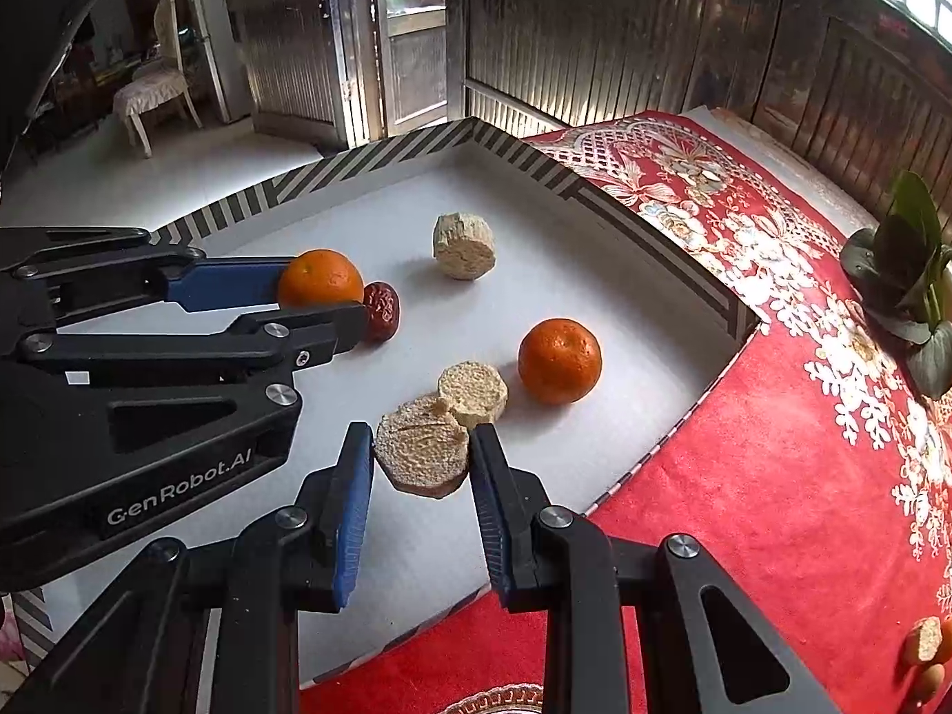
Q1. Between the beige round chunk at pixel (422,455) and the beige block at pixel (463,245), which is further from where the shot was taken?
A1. My answer is the beige block.

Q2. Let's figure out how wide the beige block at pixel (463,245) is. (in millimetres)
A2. About 29 mm across.

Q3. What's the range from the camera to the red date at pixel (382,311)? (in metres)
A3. 0.182 m from the camera.

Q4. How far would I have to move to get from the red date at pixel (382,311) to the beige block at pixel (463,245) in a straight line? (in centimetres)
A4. Best guess: 4.9 cm.

